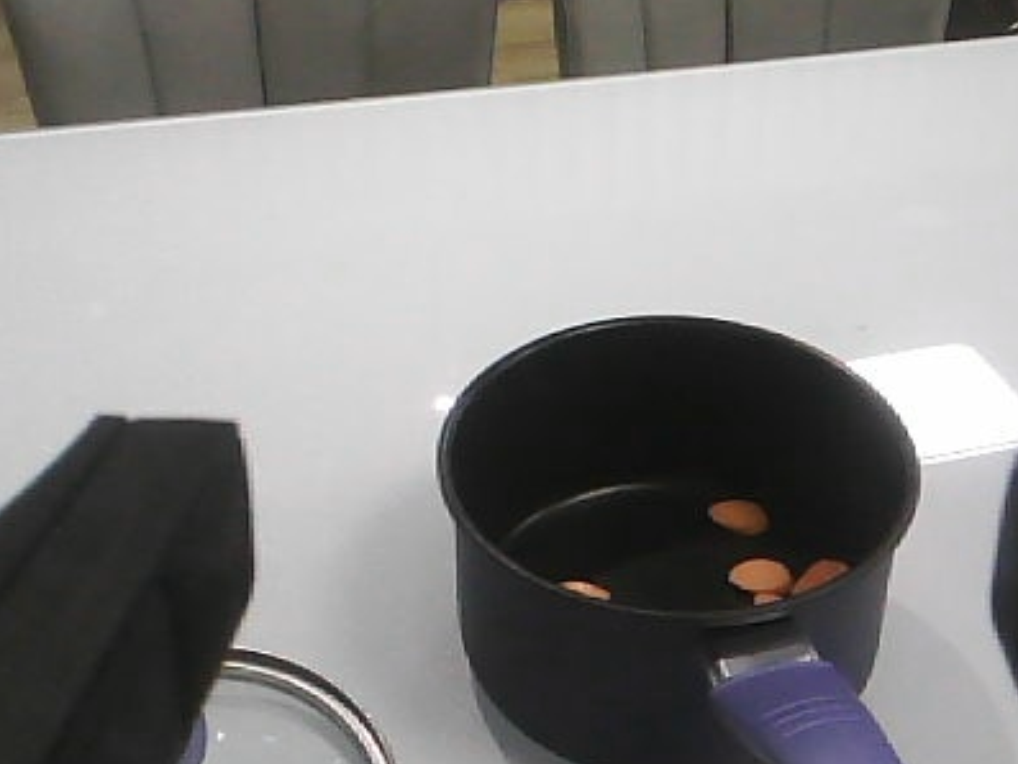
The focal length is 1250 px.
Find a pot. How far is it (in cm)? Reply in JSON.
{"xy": [588, 455], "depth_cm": 53.1}
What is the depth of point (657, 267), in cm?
72.4
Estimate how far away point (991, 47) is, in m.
1.057
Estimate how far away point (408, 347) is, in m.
0.644
